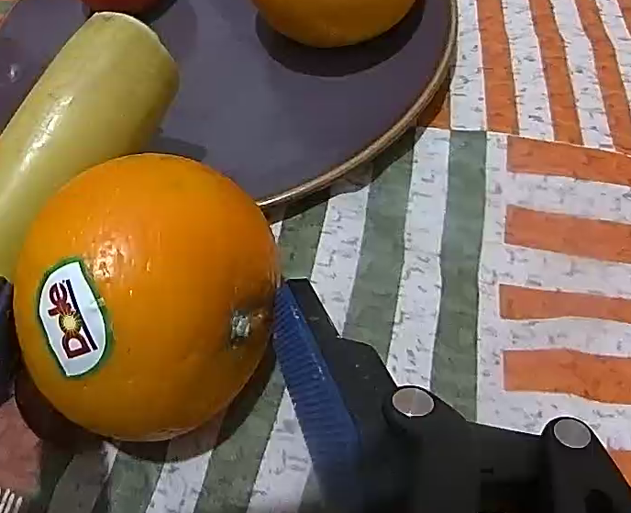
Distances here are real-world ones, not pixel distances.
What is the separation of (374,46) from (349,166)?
61 mm

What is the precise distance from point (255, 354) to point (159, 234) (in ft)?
0.121

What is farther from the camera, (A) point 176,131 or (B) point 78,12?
(B) point 78,12

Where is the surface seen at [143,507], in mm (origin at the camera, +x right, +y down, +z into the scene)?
(-37, 62, 124)

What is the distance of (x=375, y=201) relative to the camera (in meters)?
0.168

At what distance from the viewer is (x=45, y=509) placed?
0.399 feet

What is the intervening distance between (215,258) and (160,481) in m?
0.060

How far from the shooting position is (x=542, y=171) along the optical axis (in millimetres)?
171

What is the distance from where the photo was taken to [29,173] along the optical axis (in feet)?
0.413

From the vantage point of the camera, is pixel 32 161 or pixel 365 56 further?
pixel 365 56

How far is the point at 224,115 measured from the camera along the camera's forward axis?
190 mm

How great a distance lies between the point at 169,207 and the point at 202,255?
1.1 centimetres

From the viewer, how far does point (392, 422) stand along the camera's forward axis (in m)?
0.082

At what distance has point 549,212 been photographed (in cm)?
16.6

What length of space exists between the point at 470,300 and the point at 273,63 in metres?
0.112

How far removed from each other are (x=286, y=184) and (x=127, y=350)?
0.077 meters

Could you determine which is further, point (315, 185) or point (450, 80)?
point (450, 80)

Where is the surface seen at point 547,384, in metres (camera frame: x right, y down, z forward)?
(0.061, 0.034, 0.136)

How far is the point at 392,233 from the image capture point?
161mm

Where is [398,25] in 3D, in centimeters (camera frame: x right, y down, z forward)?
(3.4, -8.2, 19.7)

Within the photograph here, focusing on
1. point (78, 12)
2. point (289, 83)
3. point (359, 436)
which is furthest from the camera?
point (78, 12)

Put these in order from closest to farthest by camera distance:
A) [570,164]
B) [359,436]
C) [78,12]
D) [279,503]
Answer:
[359,436], [279,503], [570,164], [78,12]

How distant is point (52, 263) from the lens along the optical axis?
98 millimetres
